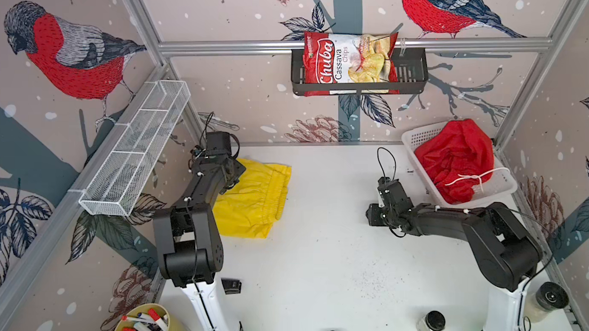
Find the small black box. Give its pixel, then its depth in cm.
(233, 286), 84.3 cm
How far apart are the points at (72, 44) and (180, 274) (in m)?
0.58
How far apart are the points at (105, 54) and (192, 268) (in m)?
0.63
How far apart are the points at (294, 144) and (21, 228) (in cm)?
85.4
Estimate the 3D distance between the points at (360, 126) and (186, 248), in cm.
85.9
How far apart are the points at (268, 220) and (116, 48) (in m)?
0.63
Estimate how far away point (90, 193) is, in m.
0.66
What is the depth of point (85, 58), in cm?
72.2
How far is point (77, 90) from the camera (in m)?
0.69
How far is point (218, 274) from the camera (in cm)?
57.6
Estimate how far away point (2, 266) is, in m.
0.53
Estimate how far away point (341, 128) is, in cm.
126.0
